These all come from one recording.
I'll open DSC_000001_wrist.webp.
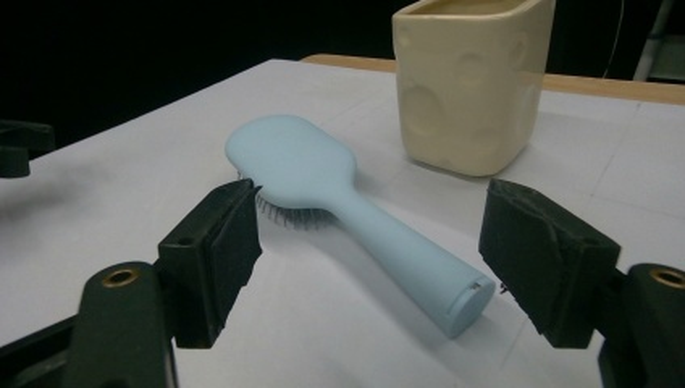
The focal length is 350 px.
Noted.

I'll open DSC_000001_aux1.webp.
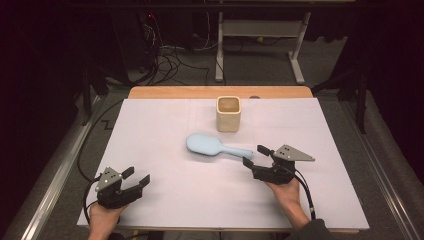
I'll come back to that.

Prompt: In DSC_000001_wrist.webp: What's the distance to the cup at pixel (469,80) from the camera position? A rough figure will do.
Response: 8 inches

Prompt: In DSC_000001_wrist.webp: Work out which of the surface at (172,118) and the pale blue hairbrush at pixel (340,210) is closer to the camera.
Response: the pale blue hairbrush at pixel (340,210)

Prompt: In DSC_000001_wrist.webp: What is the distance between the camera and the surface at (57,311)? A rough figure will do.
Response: 8 inches

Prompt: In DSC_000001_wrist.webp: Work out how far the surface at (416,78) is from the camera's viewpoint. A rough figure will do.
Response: 9 inches

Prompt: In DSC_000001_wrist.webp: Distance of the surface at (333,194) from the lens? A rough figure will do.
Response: 8 inches

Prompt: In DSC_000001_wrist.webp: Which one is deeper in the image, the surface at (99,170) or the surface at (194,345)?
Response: the surface at (99,170)

